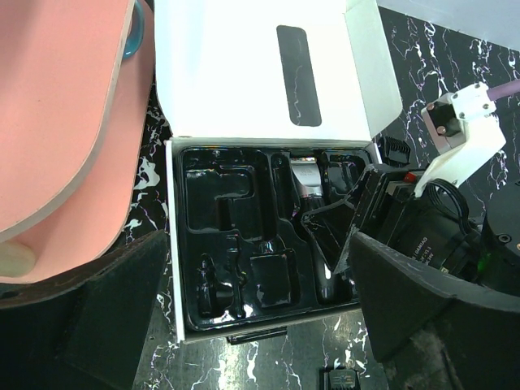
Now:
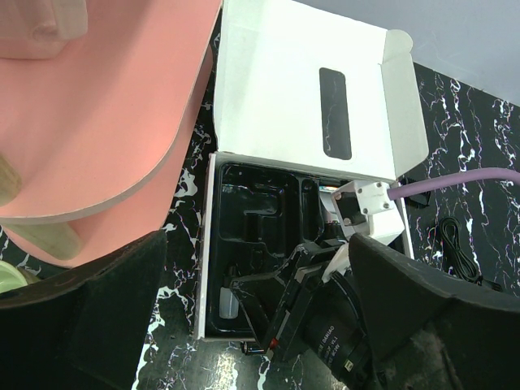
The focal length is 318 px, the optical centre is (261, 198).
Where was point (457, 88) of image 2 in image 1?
[432, 31]
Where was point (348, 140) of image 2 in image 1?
[316, 104]
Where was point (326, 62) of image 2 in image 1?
[283, 20]
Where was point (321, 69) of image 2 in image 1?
[278, 27]
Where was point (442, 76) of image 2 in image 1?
[415, 20]
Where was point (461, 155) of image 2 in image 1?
hidden
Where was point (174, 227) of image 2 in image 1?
[139, 223]
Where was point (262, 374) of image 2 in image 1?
[250, 360]
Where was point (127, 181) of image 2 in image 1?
[45, 194]
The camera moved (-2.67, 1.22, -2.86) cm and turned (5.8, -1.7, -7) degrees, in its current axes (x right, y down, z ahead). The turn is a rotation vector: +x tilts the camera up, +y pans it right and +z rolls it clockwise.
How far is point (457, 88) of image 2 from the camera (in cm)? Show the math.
Match in image 1: (432, 31)
Lens distortion: small
With the camera's turn undone = (432, 31) rotated by (-5.8, 1.7, 7) degrees = (453, 89)
Parallax in x = 453 − 457 = -4 px, too small to triangulate
Depth by eye ≈ 68.0 cm
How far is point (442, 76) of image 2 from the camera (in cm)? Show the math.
Match in image 1: (415, 20)
Lens distortion: small
With the camera's turn undone = (415, 20) rotated by (-5.8, 1.7, 7) degrees = (437, 77)
Parallax in x = 437 − 442 = -5 px, too small to triangulate
Depth by eye ≈ 67.8 cm
